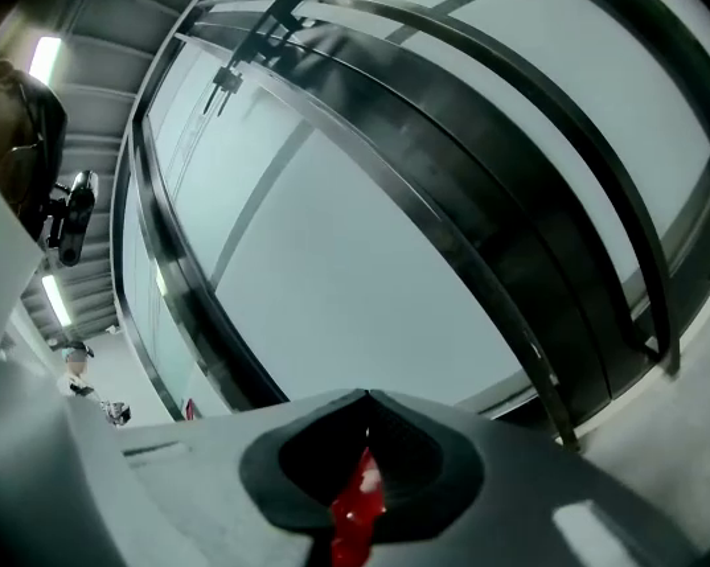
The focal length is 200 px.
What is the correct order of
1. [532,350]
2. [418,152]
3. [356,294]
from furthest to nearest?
[356,294], [418,152], [532,350]

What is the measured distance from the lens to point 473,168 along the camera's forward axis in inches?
9.95

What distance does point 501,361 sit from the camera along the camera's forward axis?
0.283 meters

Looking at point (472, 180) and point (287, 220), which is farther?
point (287, 220)

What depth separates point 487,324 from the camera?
0.932 ft

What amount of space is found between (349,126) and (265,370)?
2.143ft

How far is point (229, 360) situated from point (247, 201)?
1.674 feet

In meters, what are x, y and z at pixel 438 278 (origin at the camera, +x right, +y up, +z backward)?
(0.135, 0.009, -0.308)

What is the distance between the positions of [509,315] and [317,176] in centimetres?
40.1

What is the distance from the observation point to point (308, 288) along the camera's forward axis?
0.426 m

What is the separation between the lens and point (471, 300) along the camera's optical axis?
29.0 centimetres

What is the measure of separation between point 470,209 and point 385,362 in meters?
0.317

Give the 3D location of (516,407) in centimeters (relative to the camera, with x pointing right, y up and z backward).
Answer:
(30.8, -23.9, -27.5)

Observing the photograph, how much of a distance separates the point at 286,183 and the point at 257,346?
0.449 m

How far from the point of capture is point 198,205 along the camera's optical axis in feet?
1.864

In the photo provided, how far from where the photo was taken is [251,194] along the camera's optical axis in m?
0.456

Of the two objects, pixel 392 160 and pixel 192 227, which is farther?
pixel 192 227

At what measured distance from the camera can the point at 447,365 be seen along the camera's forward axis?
32.6cm

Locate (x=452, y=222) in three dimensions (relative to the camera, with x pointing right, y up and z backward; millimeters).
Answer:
(149, 95, -280)

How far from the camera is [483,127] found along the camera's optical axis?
232 millimetres

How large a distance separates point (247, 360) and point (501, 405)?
671 mm

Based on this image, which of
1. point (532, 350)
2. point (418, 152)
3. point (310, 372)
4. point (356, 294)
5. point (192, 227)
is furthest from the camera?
point (192, 227)

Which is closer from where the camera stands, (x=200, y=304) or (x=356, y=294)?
(x=356, y=294)
